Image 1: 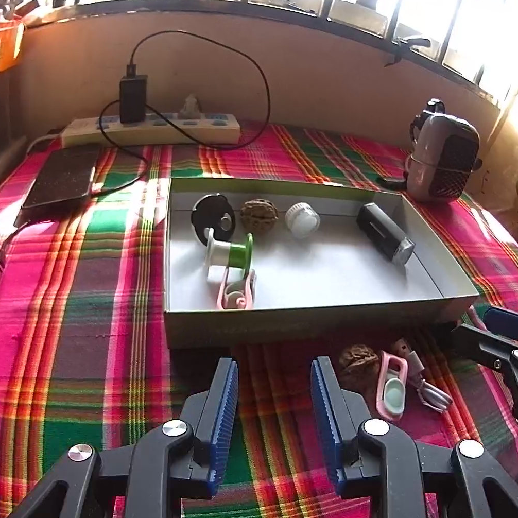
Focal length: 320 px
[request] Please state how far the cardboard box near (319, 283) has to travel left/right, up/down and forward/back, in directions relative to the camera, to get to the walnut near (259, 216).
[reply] left by 5 cm, up by 6 cm, forward by 1 cm
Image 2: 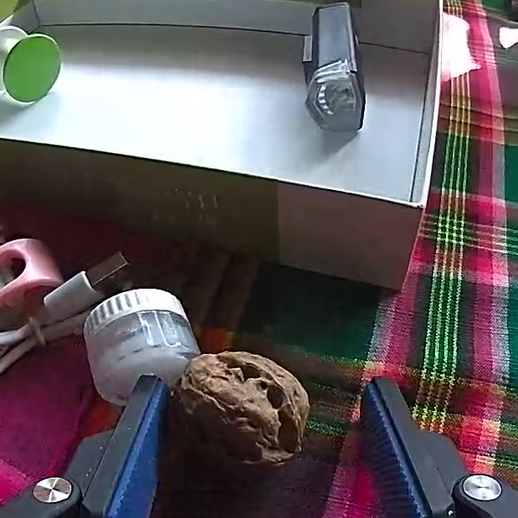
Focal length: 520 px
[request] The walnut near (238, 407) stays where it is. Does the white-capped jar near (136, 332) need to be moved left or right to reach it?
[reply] right
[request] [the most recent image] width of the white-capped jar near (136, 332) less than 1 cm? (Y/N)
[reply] N
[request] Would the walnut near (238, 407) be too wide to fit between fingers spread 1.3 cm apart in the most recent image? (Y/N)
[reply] Y
